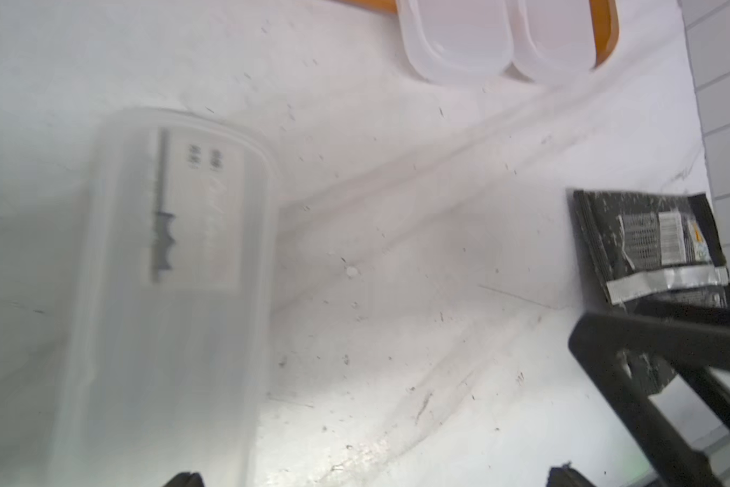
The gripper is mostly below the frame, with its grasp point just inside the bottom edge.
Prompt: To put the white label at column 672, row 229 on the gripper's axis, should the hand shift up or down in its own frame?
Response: down

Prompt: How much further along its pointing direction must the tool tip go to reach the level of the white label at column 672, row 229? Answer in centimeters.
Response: 25.4

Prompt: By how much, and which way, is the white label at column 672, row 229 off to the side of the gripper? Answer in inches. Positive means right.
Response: 11.3

